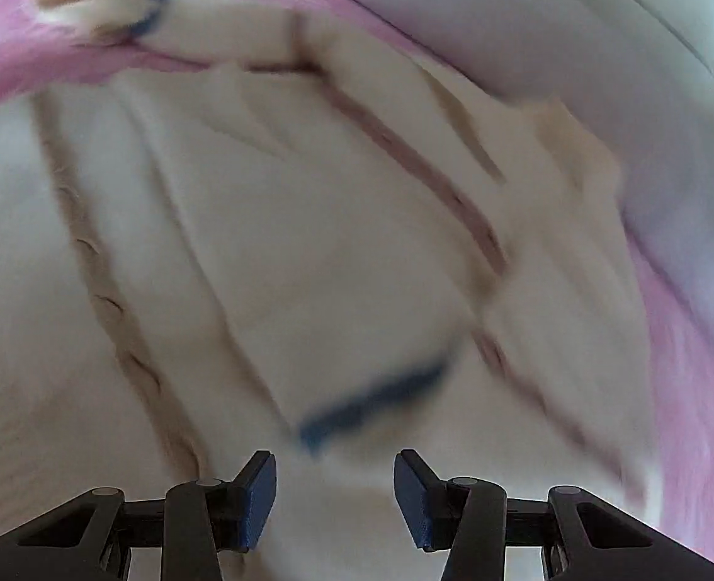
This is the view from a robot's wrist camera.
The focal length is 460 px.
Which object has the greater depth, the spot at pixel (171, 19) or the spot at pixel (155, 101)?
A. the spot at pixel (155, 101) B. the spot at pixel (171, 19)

B

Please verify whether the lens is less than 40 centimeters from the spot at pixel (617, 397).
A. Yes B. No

A

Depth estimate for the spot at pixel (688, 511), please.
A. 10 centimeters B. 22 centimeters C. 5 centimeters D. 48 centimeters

B

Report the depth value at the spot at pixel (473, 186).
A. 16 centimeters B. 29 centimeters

B

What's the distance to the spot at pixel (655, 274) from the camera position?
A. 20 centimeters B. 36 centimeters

B

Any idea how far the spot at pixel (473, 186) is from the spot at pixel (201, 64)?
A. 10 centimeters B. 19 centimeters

B

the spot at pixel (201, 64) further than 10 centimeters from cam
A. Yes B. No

A

